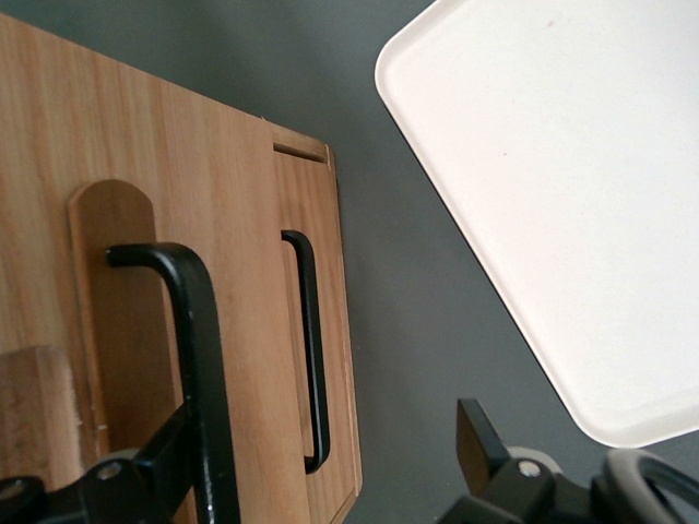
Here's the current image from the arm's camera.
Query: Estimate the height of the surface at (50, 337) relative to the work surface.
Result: Relative to the work surface, the height of the surface at (50, 337) is 292 mm.
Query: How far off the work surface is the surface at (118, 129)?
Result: The surface at (118, 129) is 253 mm above the work surface.
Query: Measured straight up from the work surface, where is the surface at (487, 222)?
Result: Measured up from the work surface, the surface at (487, 222) is at 0 mm.
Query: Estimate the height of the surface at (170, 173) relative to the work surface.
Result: The surface at (170, 173) is 231 mm above the work surface.
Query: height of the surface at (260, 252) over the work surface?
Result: The surface at (260, 252) is 177 mm above the work surface.
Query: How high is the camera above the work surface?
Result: The camera is 374 mm above the work surface.
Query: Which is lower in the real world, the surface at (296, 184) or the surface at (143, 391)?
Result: Of the surface at (296, 184) and the surface at (143, 391), the surface at (296, 184) is lower.
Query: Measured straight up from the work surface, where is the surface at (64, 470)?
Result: Measured up from the work surface, the surface at (64, 470) is at 298 mm.
